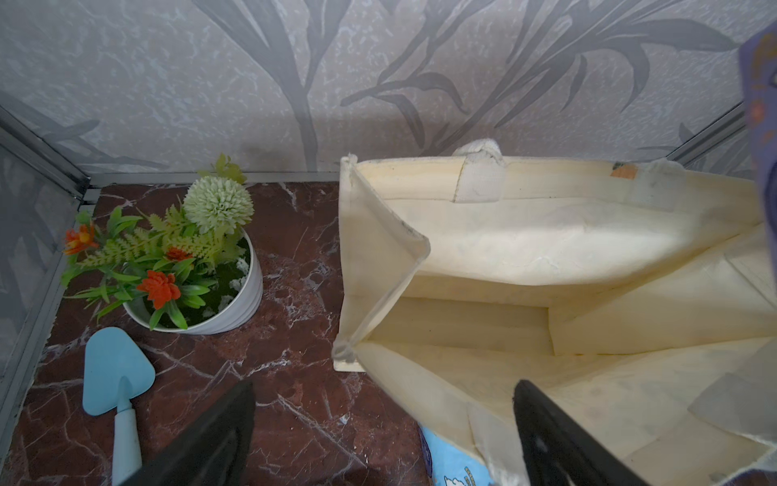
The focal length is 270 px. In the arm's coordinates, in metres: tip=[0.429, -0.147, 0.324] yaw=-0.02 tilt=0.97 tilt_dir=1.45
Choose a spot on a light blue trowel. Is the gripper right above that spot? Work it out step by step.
Light blue trowel: pixel (115, 379)
Where the gripper would land: (354, 398)
Error right in the picture ≈ -0.290 m
Error up in the picture ≈ 0.018 m
Picture right, in the arm's axes = (cos(yaw), sin(yaw)) = (cos(-0.02), sin(-0.02)) = (1.000, -0.020)
Picture up, in the arm's axes = (-sin(yaw), cos(yaw)) = (0.020, 1.000)
Move = error right * picture right + error up * picture up = -0.290 * (1.000, -0.020) + 0.018 * (0.020, 1.000) = (-0.290, 0.024) m
Goal = tip + move = (0.429, -0.147) + (-0.290, 0.024) = (0.139, -0.123) m
Length of the move = sqrt((-0.290)^2 + 0.024^2) = 0.291 m
Lined up (within 0.02 m)? 0.291 >= 0.02, so no
